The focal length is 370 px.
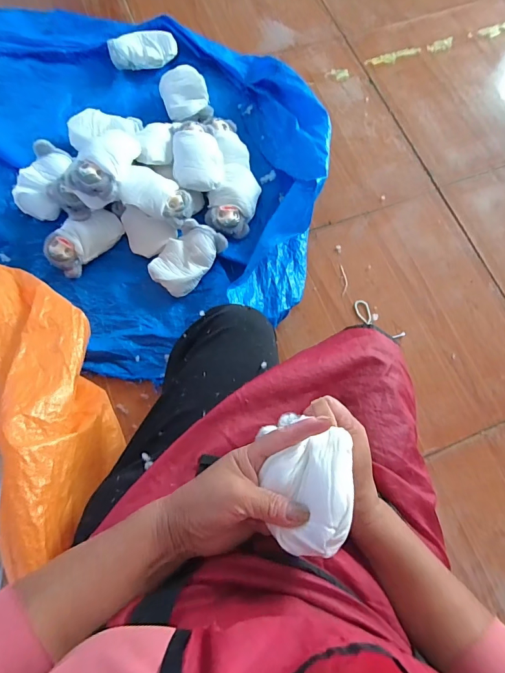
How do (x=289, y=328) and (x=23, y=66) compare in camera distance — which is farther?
(x=23, y=66)

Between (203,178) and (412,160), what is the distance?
582 mm

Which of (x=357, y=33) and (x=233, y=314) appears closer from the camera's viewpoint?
(x=233, y=314)

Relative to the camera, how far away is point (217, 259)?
0.88m

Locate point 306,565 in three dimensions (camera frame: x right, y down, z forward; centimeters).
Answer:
(4.6, 19.3, 31.4)

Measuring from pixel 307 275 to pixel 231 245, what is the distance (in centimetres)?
20.3

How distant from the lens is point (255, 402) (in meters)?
0.47

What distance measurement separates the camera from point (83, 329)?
1.984 ft

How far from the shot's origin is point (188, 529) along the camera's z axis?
11.98 inches

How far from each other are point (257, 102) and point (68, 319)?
2.667 feet

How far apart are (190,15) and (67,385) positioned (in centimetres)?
123.8

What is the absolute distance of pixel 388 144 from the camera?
1031mm

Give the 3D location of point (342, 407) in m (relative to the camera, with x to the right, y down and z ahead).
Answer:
(0.091, 0.072, 0.376)

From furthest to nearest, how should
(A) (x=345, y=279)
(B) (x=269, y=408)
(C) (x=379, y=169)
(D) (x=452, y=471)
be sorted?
(C) (x=379, y=169)
(A) (x=345, y=279)
(D) (x=452, y=471)
(B) (x=269, y=408)

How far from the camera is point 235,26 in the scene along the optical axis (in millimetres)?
1129

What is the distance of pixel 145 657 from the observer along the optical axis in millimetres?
213

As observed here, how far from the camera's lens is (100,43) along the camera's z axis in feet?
3.55

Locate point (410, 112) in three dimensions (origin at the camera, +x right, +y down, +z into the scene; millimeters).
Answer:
(451, -640, 1063)

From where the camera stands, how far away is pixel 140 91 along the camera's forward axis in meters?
1.04

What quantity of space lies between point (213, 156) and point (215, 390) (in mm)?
663

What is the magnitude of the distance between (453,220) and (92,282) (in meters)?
0.93

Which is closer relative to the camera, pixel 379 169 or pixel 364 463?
pixel 364 463

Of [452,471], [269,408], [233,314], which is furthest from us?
[452,471]
